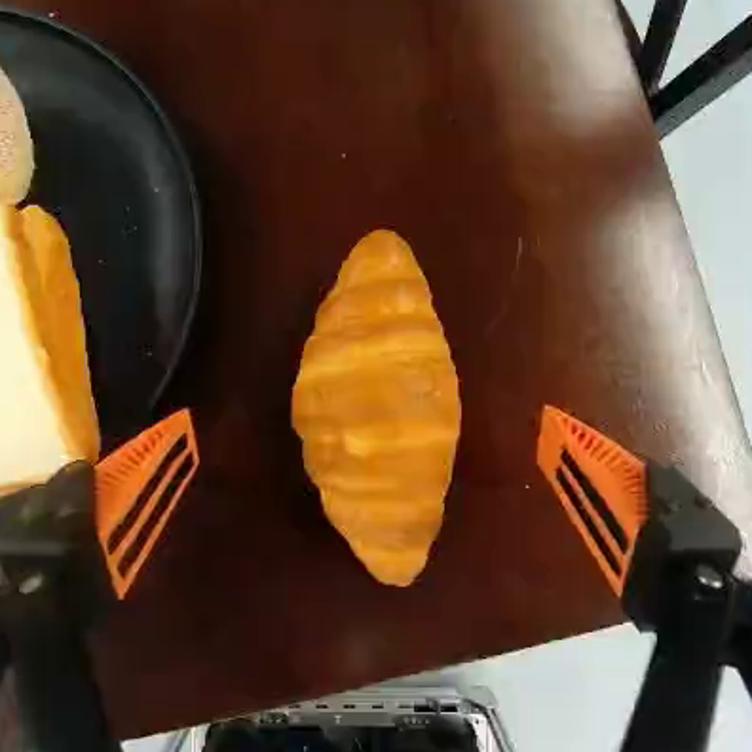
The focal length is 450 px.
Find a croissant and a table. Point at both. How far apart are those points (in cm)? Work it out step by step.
Croissant: at (376, 407), depth: about 16.6 cm
Table: at (314, 67), depth: about 23.3 cm
Difference in the image plane: about 16.7 cm
Depth difference = 23.3 - 16.6 = 6.7 cm
Straight-line distance = sqrt(difference in the image plane^2 + depth difference^2) = sqrt(16.7^2 + 6.7^2) = 18.0 cm
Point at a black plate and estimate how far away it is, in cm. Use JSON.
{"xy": [133, 211], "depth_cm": 21.4}
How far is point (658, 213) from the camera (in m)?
0.226
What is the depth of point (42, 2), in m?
0.236
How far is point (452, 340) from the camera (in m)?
0.215
